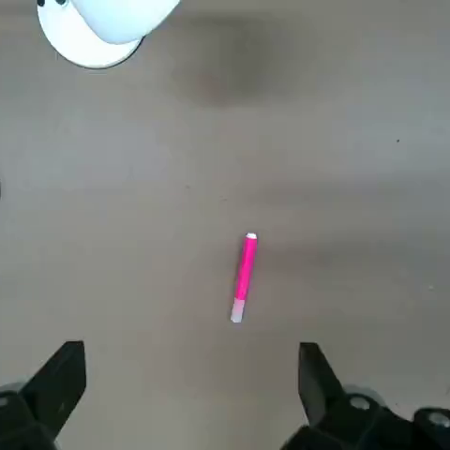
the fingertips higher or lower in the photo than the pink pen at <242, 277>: lower
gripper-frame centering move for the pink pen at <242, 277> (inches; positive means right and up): (1.7, -2.5)
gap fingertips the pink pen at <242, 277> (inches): 14.5
